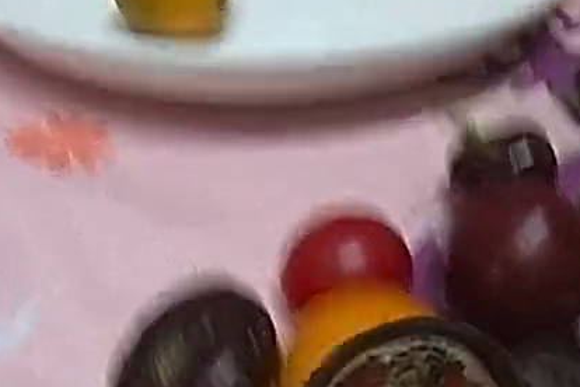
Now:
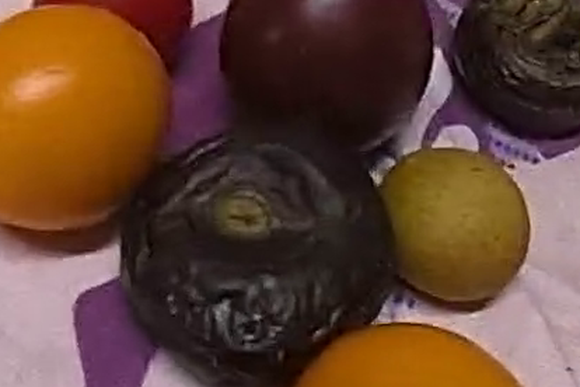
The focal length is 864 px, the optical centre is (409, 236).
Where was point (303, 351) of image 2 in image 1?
out of view
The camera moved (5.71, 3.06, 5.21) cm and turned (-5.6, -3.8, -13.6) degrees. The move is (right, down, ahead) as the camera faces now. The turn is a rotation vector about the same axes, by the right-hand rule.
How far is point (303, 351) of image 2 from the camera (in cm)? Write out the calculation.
In image 1: out of view, so can't triangulate
Depth by eye ≈ 11.9 cm
